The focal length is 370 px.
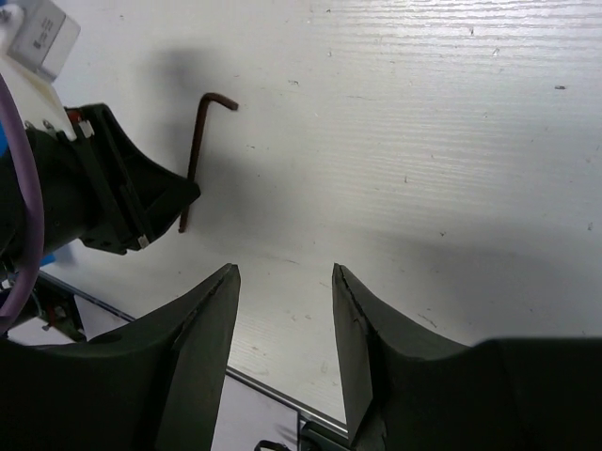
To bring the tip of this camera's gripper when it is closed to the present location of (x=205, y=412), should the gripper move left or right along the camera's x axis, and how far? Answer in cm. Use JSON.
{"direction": "left", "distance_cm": 1.9}

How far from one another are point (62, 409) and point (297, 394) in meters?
0.35

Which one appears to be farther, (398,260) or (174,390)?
(398,260)

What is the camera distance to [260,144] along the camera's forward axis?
279 millimetres

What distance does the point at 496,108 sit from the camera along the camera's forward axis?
0.19 metres

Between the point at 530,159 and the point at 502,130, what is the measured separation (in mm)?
21

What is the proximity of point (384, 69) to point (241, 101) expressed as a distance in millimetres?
111

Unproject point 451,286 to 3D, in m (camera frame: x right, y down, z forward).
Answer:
(0.099, 0.036, 0.241)

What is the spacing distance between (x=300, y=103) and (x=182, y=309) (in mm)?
192

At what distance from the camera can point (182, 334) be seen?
0.259ft

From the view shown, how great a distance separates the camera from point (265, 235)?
0.31 m

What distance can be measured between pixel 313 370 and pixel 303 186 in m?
0.17

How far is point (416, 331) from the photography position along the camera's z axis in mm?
82

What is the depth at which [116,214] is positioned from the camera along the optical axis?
0.24 m

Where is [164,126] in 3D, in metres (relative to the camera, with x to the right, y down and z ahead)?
(-0.122, -0.093, 0.325)

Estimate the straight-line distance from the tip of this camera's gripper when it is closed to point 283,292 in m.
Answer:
0.18

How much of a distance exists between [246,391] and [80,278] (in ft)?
0.98

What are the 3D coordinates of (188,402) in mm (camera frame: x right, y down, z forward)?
(-25, 39, 82)

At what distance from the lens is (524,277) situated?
21.7cm

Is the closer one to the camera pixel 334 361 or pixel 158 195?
pixel 158 195

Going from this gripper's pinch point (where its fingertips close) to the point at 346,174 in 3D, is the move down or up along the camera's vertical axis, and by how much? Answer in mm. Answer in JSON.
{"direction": "up", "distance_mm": 56}

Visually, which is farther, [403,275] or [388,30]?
[403,275]

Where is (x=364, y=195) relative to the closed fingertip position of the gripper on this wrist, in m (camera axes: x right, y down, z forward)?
(0.049, -0.041, 0.101)

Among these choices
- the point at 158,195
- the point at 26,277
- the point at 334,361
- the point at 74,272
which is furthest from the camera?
the point at 74,272

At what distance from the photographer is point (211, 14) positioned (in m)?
0.26

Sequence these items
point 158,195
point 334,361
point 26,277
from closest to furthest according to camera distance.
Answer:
point 26,277 → point 158,195 → point 334,361

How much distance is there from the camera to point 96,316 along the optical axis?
0.53 metres
